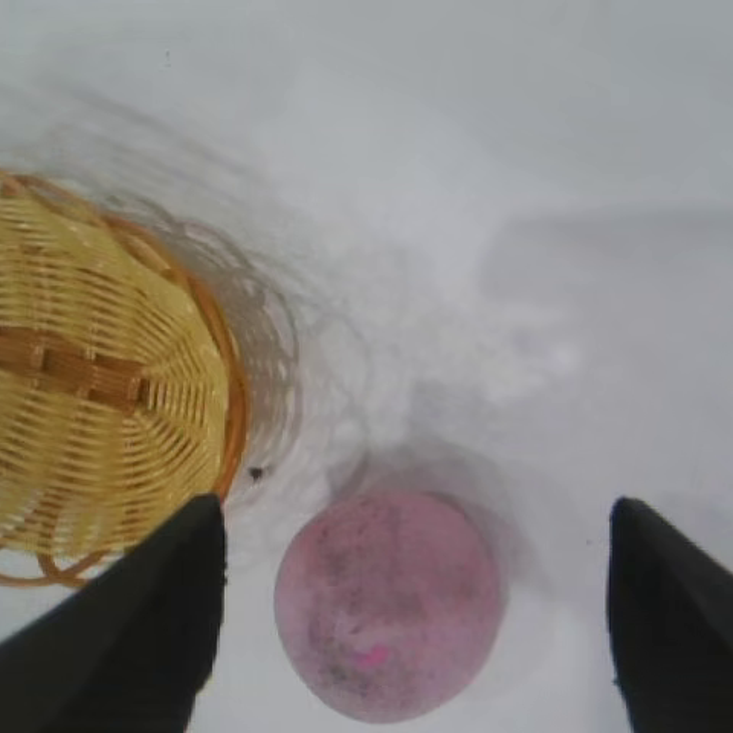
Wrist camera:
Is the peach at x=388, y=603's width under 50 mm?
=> No
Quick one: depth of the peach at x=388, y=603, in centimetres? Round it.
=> 20 cm
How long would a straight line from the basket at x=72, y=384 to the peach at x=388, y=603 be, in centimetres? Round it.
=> 14 cm
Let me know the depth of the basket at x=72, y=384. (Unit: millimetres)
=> 263 mm
